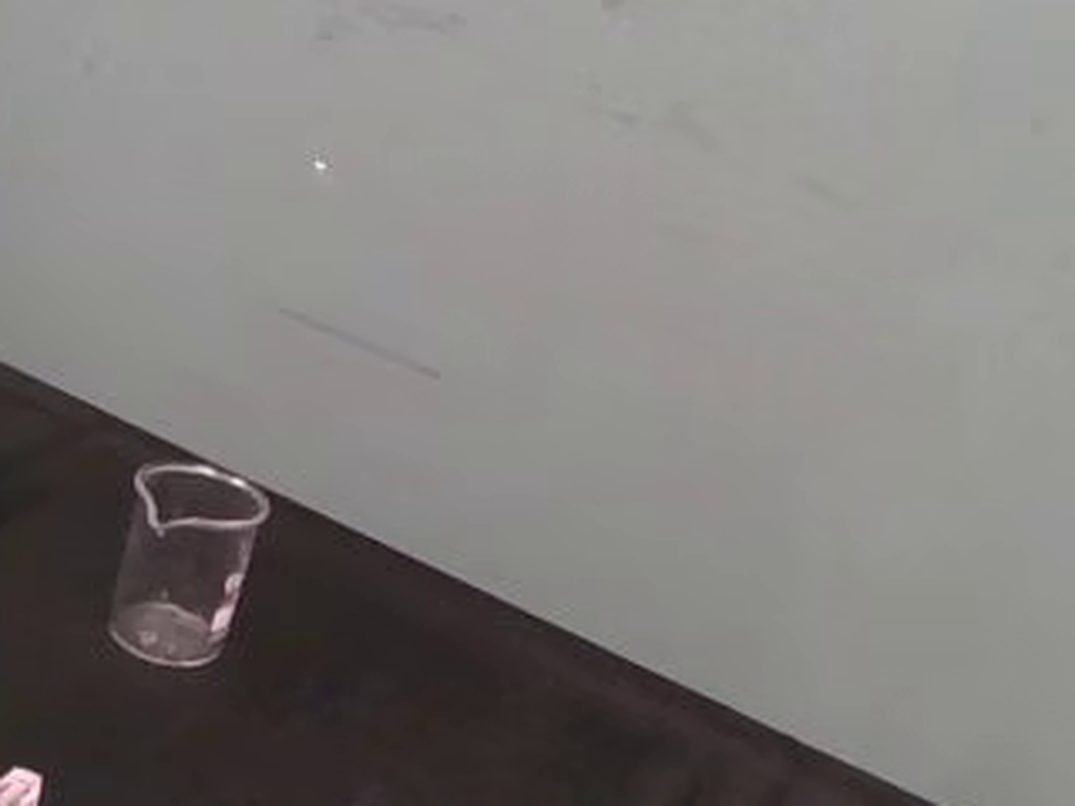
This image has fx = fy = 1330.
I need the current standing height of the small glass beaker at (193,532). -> It's 4.9 centimeters tall.
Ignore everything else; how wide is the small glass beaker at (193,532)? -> Looks like 3.4 centimeters.
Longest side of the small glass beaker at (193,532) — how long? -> 6.1 centimeters end to end.
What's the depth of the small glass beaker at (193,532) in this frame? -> It's about 36.7 centimeters away.
